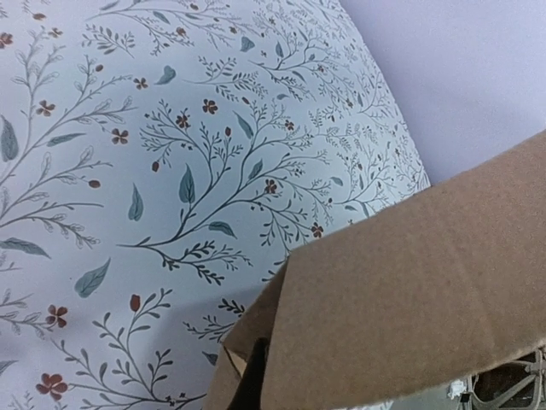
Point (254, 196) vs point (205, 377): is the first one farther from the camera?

yes

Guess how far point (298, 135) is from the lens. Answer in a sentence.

The distance between the lens and point (298, 135) is 33.2 centimeters.

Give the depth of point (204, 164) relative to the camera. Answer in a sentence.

The distance from the camera to point (204, 164) comes out to 23.8 centimeters.

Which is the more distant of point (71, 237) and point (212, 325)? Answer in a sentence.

Of point (71, 237) and point (212, 325), the one with the larger depth is point (212, 325).

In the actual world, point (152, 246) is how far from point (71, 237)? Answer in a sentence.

Point (152, 246) and point (71, 237) sit about 5.8 centimeters from each other.

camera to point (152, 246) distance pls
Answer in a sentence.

From where the picture was taken, point (152, 246) is about 19.2 centimeters away.

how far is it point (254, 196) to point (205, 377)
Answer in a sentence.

The actual distance between point (254, 196) and point (205, 377) is close to 16.1 centimeters.

